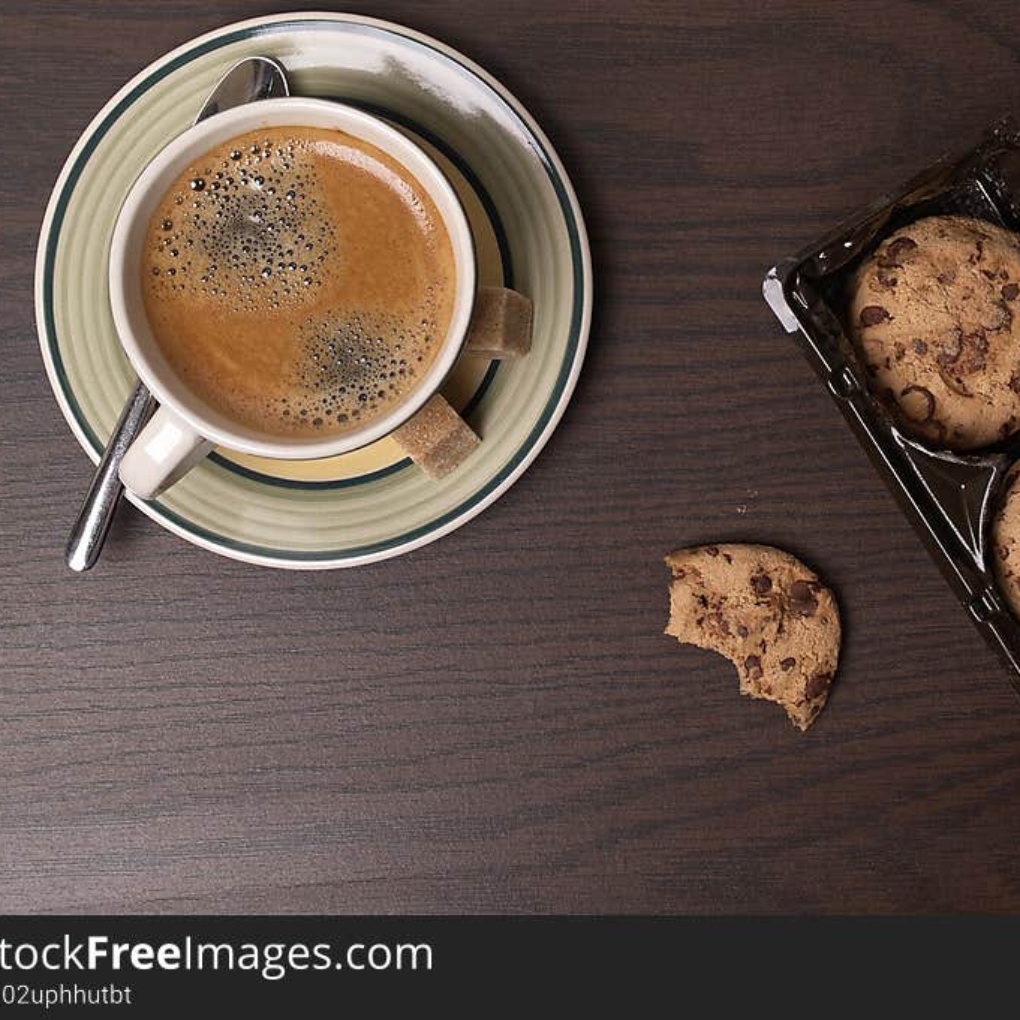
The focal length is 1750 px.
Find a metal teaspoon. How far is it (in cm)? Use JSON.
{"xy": [143, 403], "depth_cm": 46.7}
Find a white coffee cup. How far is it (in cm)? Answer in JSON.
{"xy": [177, 400], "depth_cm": 42.9}
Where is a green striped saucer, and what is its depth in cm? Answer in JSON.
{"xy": [507, 255], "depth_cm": 47.4}
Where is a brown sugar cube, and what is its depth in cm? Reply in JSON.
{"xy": [436, 438], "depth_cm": 45.8}
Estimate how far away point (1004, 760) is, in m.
0.504
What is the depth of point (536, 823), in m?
0.503
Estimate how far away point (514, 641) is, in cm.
50.1
